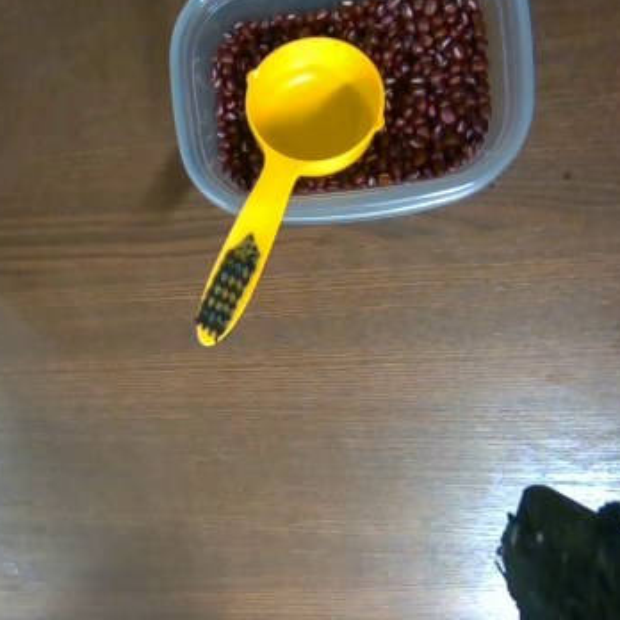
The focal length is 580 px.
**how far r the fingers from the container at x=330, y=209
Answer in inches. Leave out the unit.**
7.8

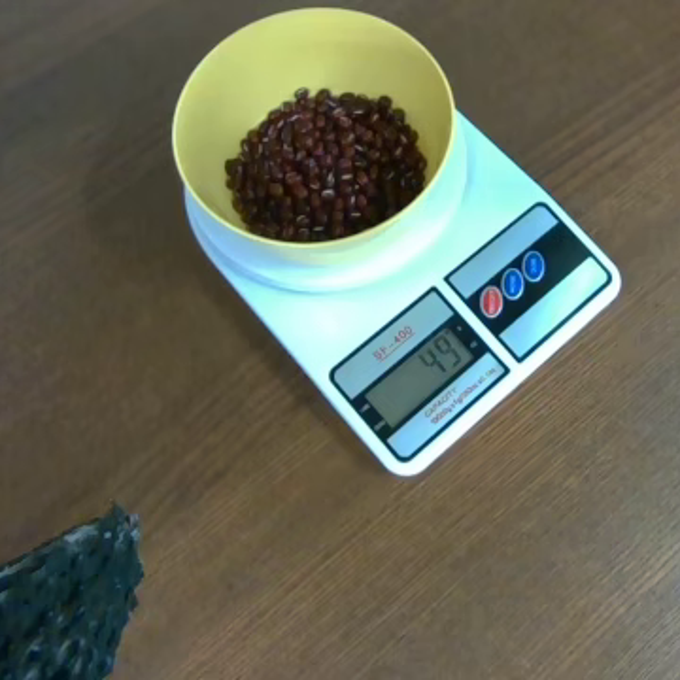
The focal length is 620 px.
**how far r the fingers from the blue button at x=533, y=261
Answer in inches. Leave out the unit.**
9.1

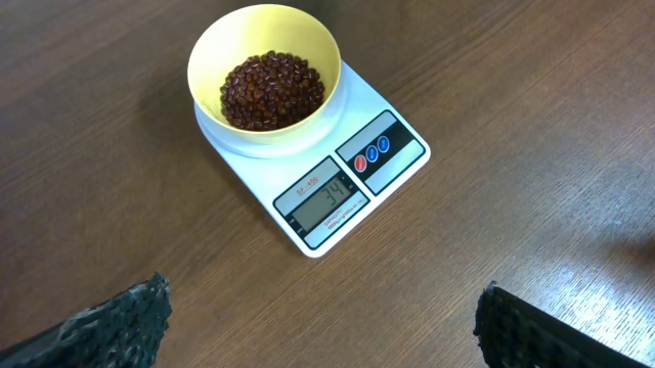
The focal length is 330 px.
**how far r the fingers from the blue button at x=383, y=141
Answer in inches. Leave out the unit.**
9.1

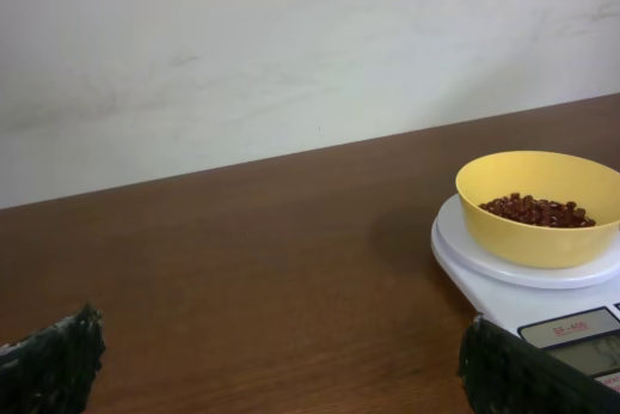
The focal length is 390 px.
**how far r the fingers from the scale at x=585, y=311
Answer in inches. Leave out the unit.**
10.7

